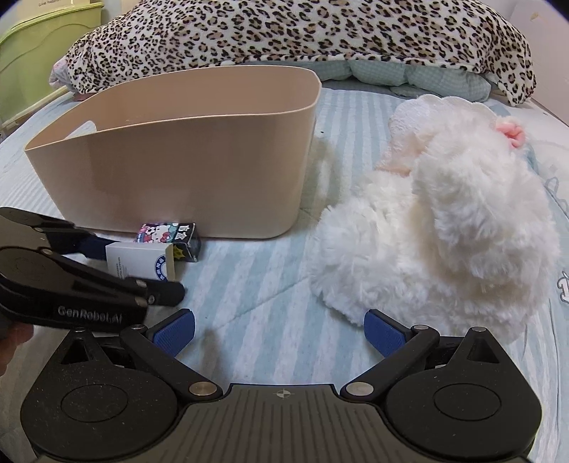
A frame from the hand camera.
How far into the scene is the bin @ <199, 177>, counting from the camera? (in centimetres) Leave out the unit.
17.2
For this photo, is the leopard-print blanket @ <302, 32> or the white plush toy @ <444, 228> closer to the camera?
white plush toy
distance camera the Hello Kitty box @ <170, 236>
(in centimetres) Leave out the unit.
19.7
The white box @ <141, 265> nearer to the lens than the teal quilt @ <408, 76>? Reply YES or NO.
YES
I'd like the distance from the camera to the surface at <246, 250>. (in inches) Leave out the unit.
8.5
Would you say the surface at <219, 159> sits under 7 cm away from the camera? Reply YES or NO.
NO
